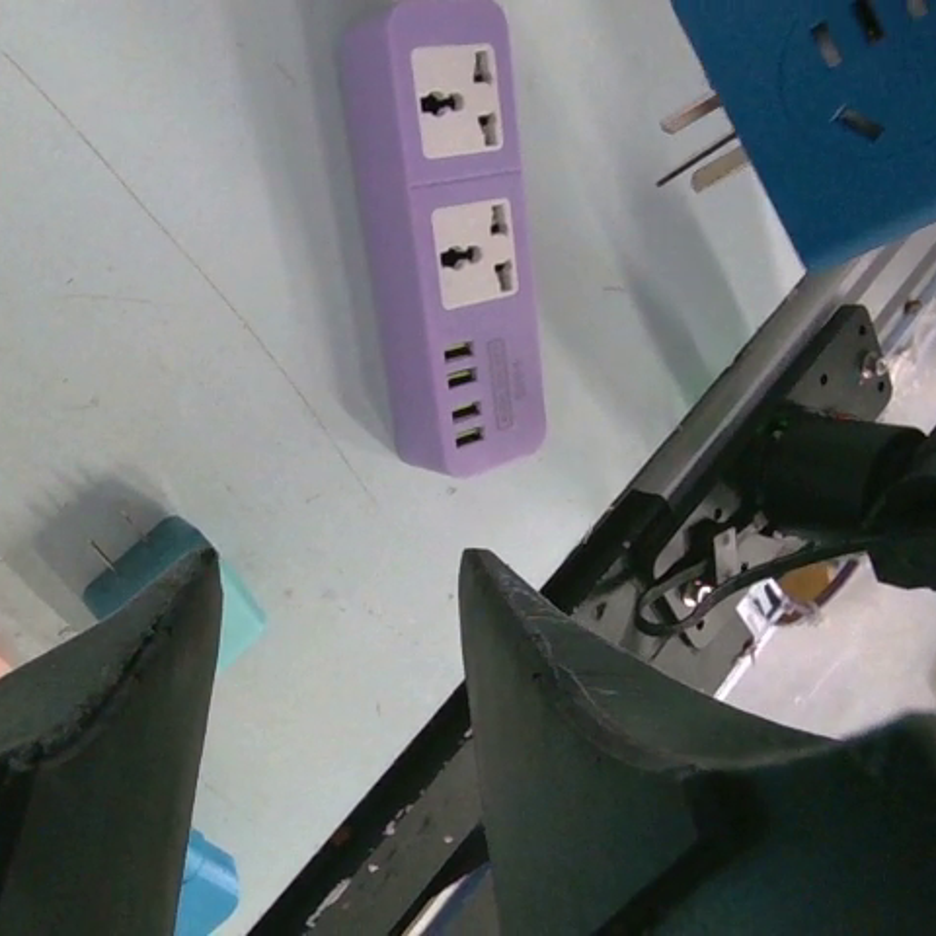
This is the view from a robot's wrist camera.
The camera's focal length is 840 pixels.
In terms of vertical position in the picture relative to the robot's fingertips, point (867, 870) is further down.
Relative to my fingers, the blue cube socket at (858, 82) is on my right.
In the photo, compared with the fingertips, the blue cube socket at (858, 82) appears higher.
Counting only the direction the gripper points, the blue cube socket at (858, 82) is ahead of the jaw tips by 0.055 m.
